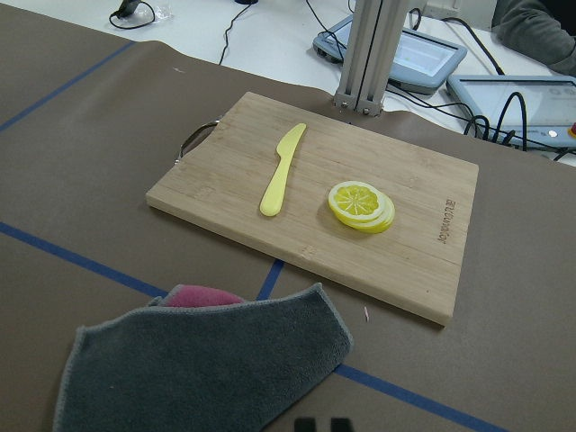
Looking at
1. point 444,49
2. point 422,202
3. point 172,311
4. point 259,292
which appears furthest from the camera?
point 444,49

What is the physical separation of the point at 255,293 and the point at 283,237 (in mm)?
64

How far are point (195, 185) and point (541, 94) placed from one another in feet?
2.491

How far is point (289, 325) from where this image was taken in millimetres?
366

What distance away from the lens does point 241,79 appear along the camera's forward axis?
2.104 feet

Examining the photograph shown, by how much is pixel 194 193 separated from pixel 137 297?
0.126 meters

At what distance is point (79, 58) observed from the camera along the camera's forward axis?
2.108 ft

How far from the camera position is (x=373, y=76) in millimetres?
560

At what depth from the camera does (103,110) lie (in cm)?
55.9

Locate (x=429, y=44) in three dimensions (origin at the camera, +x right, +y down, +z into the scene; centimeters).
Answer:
(32.4, -39.2, 95.8)

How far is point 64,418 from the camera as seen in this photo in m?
0.299

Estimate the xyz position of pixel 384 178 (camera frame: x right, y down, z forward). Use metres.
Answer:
(0.113, -0.042, 0.491)

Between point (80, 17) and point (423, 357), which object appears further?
point (80, 17)

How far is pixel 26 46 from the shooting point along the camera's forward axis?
65.3cm

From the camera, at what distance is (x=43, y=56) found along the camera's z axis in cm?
63.7

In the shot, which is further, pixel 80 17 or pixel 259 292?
pixel 80 17

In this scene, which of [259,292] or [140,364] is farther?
[259,292]

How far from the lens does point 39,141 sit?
1.656ft

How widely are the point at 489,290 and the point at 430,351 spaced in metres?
0.100

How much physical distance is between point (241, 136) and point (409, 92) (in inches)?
18.85

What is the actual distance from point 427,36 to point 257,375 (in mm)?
924

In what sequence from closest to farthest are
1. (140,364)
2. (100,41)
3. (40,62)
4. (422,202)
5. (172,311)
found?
(140,364)
(172,311)
(422,202)
(40,62)
(100,41)

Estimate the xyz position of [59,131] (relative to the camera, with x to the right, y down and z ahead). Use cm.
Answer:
(-28.7, -10.4, 52.1)
